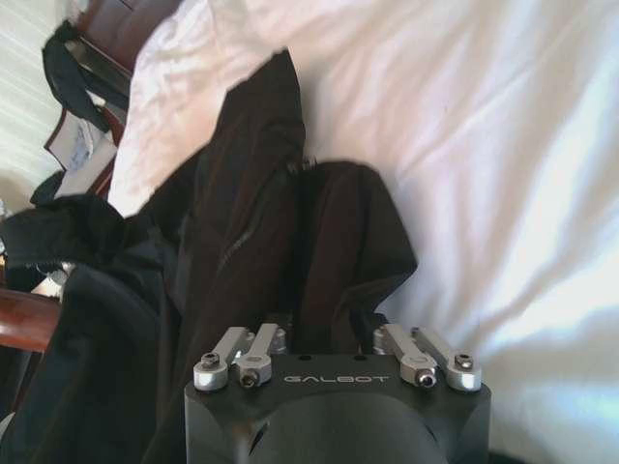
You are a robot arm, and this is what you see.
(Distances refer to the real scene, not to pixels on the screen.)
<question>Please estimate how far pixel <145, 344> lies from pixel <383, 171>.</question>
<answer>0.261 m</answer>
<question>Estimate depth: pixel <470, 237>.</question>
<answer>0.218 m</answer>
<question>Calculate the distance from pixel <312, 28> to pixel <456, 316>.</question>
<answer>0.415 m</answer>
